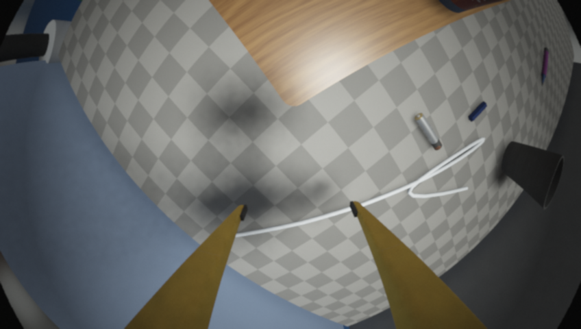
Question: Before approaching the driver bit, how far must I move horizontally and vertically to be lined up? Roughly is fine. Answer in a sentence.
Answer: For a straight-on approach to the driver bit, shift the end effector 21 cm right and 8 cm up.

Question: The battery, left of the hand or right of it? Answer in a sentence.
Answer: Aligning the TCP with the battery requires a shift to the right.

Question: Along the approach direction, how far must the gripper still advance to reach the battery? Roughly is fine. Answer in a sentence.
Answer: The gripper's remaining advance to be level with the battery is 4 cm.

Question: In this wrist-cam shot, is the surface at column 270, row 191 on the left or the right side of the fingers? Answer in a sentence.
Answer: Compared with the jaws, the surface at column 270, row 191 is off to the left.

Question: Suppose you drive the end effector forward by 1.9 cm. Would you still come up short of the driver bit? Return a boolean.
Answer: true

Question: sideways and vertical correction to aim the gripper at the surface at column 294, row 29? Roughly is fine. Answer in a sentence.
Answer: Before approaching the surface at column 294, row 29, the arm must first move 0 cm left and 13 cm up.

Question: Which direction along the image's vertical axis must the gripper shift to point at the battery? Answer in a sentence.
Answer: The gripper, to aim squarely at the battery, must move in the image up.

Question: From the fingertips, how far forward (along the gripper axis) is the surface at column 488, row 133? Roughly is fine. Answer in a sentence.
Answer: In the gripper's forward direction, the gap from the tips to the surface at column 488, row 133 measures 5 cm.

